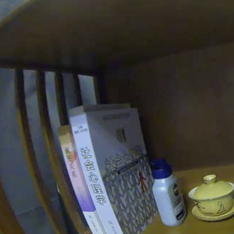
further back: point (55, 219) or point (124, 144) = point (124, 144)
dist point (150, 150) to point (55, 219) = 27.5cm
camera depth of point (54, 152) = 39.9cm
